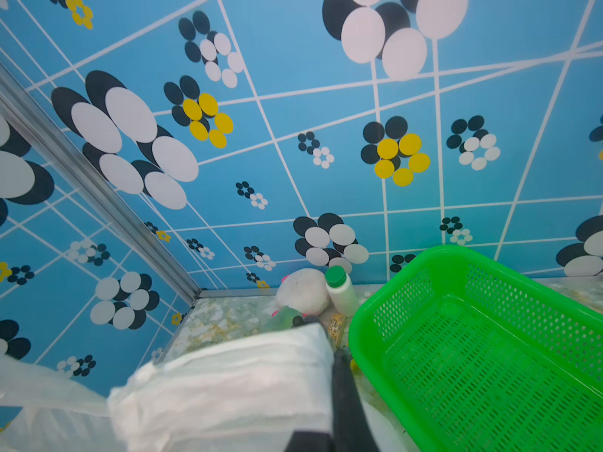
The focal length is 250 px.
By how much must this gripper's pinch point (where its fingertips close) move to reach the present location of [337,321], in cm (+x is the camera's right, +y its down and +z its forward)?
(6.8, 13.2, 41.8)

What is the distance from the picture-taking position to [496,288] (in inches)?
15.09

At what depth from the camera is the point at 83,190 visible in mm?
575

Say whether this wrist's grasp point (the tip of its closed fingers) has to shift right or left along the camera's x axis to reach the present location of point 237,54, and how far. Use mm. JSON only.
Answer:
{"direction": "left", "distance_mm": 99}

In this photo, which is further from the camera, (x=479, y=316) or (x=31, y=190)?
(x=31, y=190)

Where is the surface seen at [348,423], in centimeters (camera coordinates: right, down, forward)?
(1.2, 4.5, 6.2)

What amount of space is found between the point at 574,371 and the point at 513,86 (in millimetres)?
372

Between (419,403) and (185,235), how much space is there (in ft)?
1.930

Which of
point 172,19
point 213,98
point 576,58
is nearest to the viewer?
point 576,58

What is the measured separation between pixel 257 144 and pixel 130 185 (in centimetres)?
33.4

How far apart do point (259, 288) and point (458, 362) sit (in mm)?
480

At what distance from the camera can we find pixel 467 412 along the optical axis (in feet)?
1.131

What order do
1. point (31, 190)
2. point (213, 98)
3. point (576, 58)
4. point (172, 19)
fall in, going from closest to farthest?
point (576, 58) → point (172, 19) → point (213, 98) → point (31, 190)

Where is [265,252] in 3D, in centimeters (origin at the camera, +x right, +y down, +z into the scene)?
(-8.3, 5.9, 61.9)

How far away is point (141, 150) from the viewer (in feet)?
1.705

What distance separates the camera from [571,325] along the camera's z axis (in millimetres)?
304

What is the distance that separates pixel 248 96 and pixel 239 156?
105mm

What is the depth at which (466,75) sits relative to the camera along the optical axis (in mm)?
310

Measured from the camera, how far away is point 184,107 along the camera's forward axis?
438mm

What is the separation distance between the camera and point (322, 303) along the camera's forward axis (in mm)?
520

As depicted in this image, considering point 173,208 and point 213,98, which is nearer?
point 213,98

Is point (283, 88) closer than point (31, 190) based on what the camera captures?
Yes

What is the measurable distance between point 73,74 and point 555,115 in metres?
0.732

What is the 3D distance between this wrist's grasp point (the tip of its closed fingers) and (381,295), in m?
0.356

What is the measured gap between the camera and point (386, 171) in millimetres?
417

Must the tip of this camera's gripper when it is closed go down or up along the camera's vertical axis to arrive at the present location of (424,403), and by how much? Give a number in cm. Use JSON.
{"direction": "down", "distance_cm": 20.1}

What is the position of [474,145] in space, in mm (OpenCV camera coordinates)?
(259, -112, 356)
